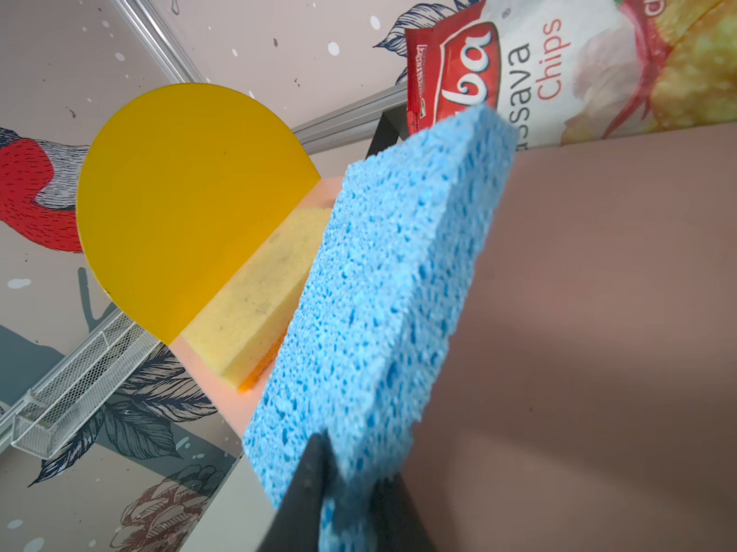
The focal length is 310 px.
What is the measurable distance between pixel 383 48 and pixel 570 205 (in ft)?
1.06

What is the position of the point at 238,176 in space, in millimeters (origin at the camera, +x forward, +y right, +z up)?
(253, -110, 78)

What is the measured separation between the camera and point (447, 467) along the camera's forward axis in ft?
0.32

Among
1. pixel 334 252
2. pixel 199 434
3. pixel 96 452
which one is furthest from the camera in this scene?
pixel 199 434

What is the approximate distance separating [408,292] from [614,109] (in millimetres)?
203

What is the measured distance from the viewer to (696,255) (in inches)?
4.21

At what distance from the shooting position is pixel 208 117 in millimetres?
231

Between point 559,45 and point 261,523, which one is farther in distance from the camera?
point 261,523

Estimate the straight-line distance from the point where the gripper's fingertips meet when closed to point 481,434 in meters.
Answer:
0.04

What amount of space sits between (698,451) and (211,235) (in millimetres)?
272

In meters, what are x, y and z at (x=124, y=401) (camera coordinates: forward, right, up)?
(0.541, -0.452, -0.216)

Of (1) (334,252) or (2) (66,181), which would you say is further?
(2) (66,181)

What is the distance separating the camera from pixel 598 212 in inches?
5.27

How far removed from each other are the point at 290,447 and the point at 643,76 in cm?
25.0

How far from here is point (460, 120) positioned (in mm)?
83

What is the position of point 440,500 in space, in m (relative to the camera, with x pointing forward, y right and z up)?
(0.093, 0.021, -0.061)

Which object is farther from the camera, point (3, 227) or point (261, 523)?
point (261, 523)

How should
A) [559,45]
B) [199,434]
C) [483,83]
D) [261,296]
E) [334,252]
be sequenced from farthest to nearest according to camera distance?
[199,434] → [483,83] → [559,45] → [261,296] → [334,252]

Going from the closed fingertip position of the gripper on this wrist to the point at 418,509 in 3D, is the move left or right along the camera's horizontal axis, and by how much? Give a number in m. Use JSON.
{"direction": "right", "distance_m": 0.021}

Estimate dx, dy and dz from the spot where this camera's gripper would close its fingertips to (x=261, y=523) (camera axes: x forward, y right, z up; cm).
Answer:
(44.5, -18.4, -36.0)

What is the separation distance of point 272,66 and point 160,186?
0.34m

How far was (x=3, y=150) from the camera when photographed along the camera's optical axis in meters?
0.40

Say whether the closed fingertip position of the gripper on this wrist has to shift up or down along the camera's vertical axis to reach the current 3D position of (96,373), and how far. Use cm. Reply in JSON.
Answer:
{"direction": "down", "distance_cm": 9.8}

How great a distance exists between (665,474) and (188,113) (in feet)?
0.96

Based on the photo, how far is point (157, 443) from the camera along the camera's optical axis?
58.8 cm

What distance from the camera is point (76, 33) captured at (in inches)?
17.45

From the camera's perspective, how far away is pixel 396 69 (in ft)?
1.24
